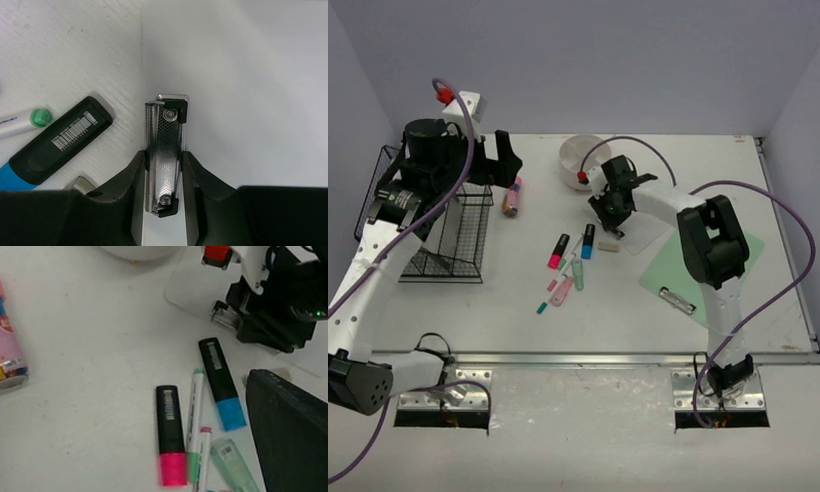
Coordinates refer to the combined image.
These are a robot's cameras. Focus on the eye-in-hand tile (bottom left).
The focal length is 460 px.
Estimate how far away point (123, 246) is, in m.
0.508
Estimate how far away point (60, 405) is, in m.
0.484
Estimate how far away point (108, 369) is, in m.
0.504
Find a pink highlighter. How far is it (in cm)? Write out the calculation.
Location: (170, 437)
Edge pixels: (167, 385), (175, 487)
Apparent size = √((175 − 167)² + (487 − 385)²) = 102 px
Physical size ≈ 10.4 cm
Depth = focal length × physical size / apparent size = 460 × 10.4 / 102 = 46.9 cm
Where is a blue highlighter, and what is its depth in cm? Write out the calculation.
Location: (223, 382)
Edge pixels: (208, 339), (236, 428)
Apparent size = √((236 − 208)² + (428 − 339)²) = 93 px
Physical size ≈ 10.3 cm
Depth = focal length × physical size / apparent size = 460 × 10.3 / 93 = 50.9 cm
